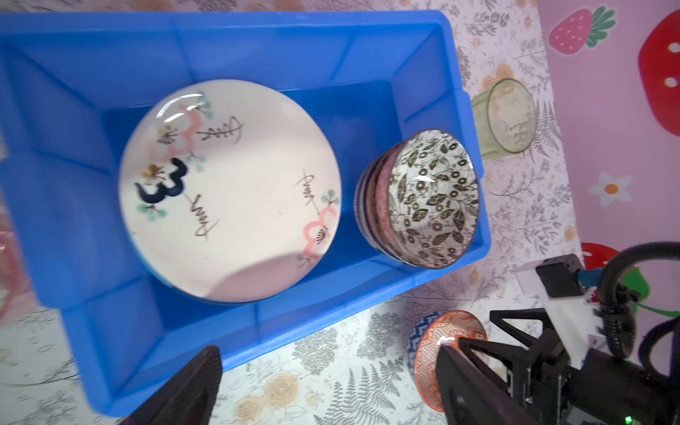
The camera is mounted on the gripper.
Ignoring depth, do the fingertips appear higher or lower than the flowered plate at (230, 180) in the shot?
In the shot, the fingertips appear lower than the flowered plate at (230, 180).

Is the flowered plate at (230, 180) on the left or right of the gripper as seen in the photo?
Left, I think.

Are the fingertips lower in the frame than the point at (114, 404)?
No.

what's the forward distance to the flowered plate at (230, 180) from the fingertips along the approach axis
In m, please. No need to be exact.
Roughly 0.17 metres ahead of the tips.

